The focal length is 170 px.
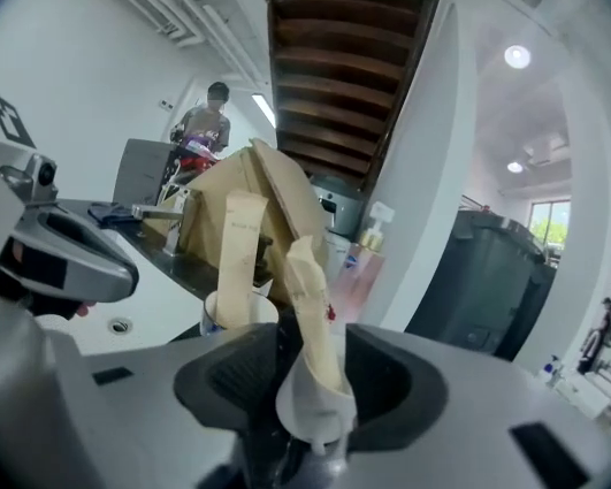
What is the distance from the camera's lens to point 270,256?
0.35 meters

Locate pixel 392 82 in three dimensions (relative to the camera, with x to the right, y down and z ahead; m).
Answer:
(0.744, -1.380, 1.031)

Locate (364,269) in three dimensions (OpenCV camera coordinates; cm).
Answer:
(9.0, 4.0, 25.8)

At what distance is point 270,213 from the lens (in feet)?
1.12

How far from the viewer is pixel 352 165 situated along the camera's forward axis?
6.376 ft

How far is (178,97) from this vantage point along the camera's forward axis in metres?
1.52

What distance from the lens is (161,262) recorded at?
0.32 metres

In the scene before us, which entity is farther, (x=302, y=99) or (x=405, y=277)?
(x=302, y=99)

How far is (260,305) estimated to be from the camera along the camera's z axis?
187mm

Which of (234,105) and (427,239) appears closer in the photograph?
(427,239)

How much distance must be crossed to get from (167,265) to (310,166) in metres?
2.22

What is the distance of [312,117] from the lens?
160.6 cm

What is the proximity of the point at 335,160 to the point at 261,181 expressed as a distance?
6.360ft

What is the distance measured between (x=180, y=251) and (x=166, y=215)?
0.11 metres

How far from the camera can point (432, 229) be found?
0.47m

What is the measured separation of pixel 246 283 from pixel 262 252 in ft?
0.40

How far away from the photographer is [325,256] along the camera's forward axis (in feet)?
2.14

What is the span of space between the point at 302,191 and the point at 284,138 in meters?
2.00

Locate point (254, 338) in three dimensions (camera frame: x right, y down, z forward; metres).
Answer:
(-0.026, 0.049, 0.083)

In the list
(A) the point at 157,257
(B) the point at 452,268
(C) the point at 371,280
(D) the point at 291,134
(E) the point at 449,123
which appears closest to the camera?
(C) the point at 371,280

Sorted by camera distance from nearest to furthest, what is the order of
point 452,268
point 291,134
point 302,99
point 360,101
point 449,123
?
point 449,123, point 452,268, point 360,101, point 302,99, point 291,134

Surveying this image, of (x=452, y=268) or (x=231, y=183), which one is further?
(x=452, y=268)

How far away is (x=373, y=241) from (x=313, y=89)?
5.908 ft
